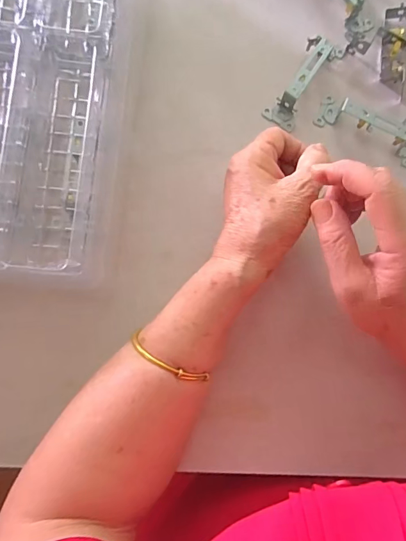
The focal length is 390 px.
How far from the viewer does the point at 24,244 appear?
293mm

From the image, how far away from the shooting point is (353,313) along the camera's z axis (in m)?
0.270

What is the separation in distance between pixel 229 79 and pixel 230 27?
0.163 feet

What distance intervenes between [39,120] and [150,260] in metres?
0.134

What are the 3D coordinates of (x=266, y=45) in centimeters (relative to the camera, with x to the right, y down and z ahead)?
(6.2, -21.6, 37.5)

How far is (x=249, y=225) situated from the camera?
0.905 feet

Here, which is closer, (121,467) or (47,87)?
(121,467)

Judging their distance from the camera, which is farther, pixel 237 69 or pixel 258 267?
pixel 237 69

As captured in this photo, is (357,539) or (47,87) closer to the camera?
(357,539)

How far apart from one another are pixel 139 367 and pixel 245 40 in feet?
1.040

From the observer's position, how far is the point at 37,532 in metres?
0.249

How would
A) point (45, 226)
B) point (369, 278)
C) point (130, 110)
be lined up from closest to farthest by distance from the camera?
point (369, 278), point (45, 226), point (130, 110)

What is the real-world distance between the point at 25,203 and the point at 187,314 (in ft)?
0.465

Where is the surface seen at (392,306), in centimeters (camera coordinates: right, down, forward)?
(12.8, 2.4, 25.5)

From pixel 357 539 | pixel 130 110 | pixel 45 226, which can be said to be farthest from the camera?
pixel 130 110

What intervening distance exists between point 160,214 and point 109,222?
44 mm

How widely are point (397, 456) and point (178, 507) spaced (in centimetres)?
21.3

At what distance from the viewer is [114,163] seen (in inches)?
13.73

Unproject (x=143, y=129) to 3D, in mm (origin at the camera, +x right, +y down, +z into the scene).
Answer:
(-53, -126, 359)

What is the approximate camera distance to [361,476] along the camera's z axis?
329 millimetres

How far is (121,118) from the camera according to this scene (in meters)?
0.355

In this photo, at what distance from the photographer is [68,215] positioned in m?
0.303

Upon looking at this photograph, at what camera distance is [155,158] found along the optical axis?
0.358 meters
